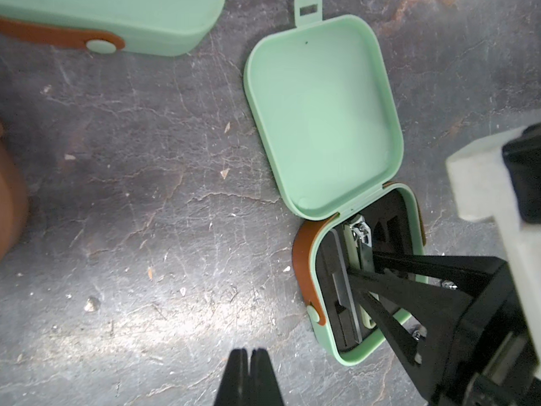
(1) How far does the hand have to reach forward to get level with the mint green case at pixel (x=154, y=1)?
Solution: ~0.075 m
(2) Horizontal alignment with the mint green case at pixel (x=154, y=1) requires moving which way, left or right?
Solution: Left
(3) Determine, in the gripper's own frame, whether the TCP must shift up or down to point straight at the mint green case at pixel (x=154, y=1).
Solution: Up
